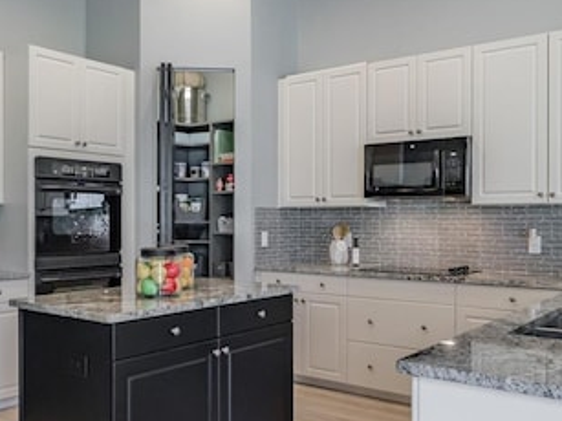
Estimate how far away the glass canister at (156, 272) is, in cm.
287.3
